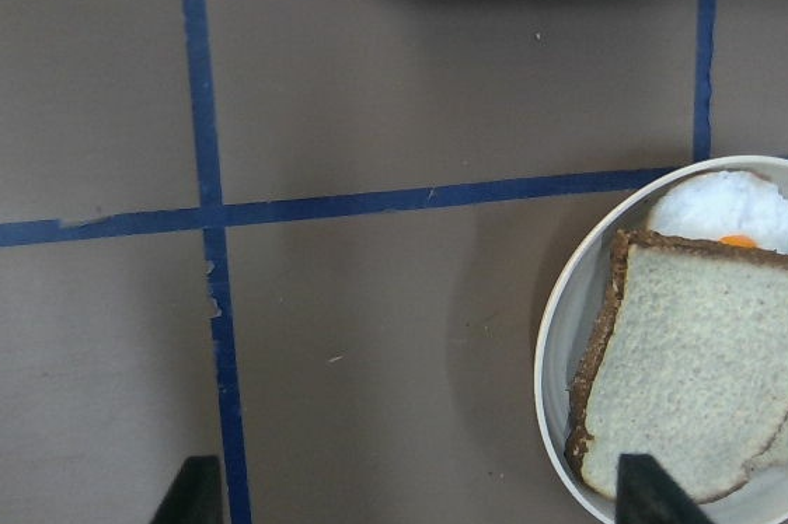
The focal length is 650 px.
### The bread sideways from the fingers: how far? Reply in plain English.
Should be 13.9 centimetres right.

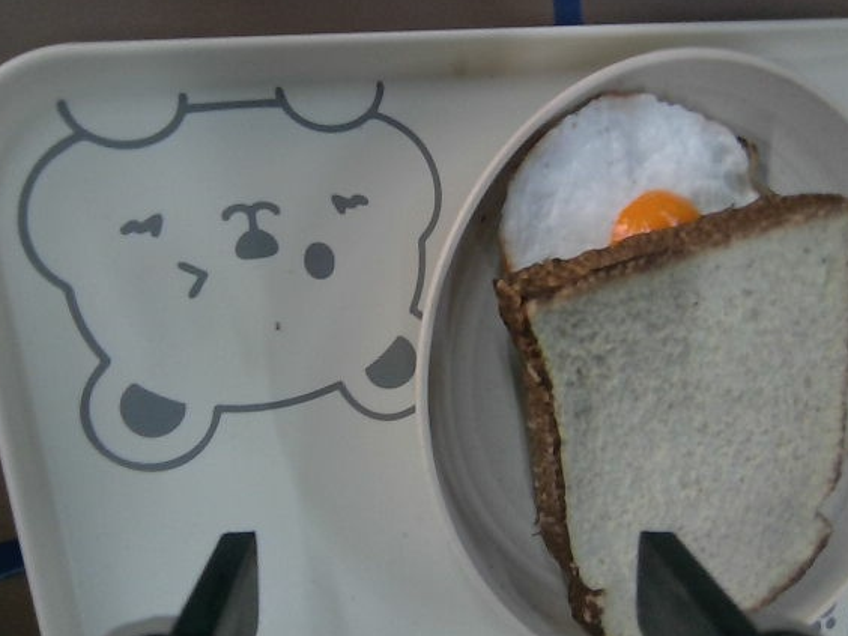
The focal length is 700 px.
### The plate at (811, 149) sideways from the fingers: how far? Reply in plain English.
Should be 13.1 centimetres right.

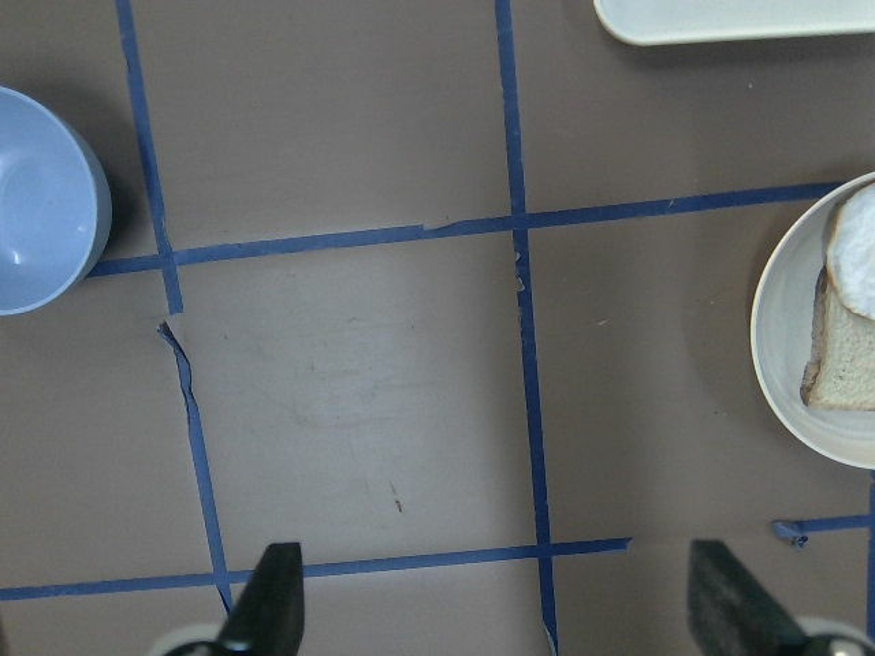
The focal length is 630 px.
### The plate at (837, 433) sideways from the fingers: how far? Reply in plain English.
Should be 25.8 centimetres right.

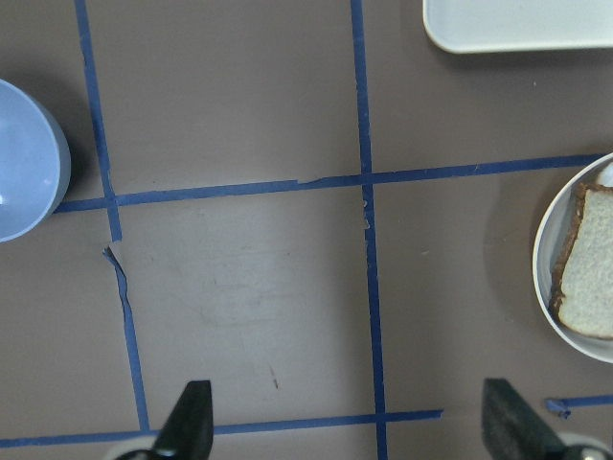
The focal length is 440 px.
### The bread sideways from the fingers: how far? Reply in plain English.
Should be 23.0 centimetres right.

